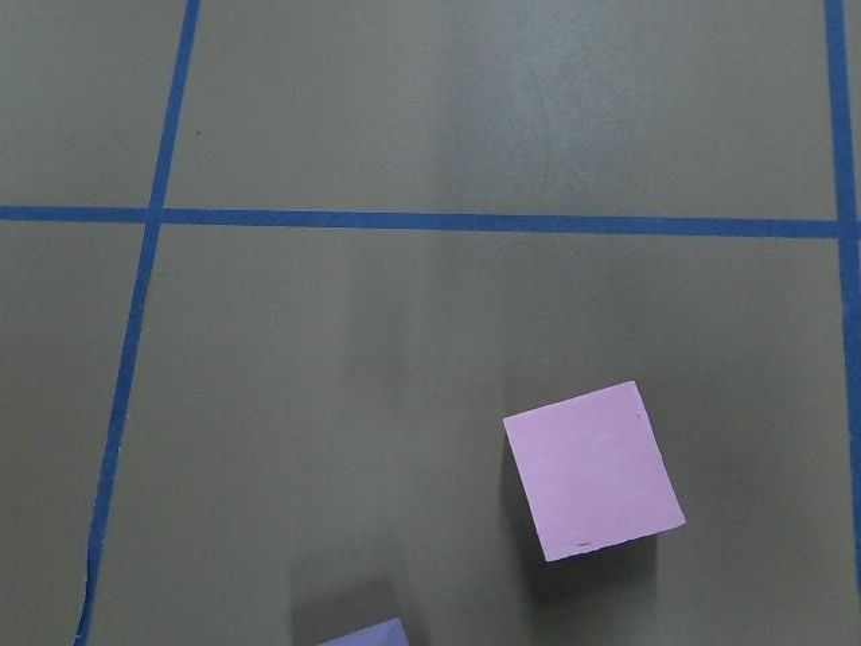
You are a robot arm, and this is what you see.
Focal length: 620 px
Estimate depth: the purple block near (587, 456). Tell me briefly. About 26.6cm.
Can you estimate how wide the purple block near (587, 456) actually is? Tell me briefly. Approximately 5.9cm.
